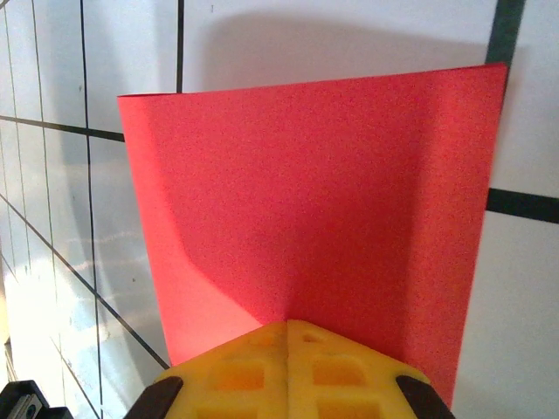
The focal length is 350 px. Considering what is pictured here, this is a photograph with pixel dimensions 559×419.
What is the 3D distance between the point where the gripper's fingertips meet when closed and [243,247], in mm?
28

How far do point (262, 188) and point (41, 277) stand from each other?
1.104 feet

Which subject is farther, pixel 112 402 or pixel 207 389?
pixel 112 402

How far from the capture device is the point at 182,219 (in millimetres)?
121

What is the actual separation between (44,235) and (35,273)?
79mm

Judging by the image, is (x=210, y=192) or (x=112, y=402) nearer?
(x=210, y=192)

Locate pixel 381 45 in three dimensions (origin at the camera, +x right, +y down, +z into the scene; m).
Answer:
(0.021, -0.034, 0.069)

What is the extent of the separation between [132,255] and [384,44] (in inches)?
5.81

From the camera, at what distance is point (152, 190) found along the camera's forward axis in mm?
130

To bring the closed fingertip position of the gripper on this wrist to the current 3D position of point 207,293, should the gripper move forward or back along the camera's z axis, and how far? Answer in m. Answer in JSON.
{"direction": "forward", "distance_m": 0.023}

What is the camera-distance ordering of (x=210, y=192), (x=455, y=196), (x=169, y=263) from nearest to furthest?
(x=455, y=196)
(x=210, y=192)
(x=169, y=263)

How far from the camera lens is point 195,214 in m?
0.11

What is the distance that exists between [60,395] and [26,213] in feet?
0.59

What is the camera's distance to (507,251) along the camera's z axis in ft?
0.19

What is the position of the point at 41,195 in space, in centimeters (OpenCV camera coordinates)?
(-20.2, -1.5, 29.0)

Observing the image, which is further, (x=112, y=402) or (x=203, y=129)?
(x=112, y=402)

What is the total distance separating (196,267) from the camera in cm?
11.9

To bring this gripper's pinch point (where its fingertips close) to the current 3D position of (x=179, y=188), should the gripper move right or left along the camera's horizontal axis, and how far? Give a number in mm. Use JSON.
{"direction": "left", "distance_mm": 36}

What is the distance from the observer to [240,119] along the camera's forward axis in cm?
8.7

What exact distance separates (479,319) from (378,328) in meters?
0.02

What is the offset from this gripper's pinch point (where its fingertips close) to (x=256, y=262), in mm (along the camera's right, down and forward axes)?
(-8, -21, 1)

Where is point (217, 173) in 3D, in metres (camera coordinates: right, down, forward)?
(-0.018, -0.012, 0.100)

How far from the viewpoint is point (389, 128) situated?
0.06 meters

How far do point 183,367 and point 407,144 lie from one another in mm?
60

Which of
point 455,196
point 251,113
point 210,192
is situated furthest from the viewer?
point 210,192

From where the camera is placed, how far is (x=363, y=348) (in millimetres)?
73

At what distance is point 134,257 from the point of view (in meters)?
0.17
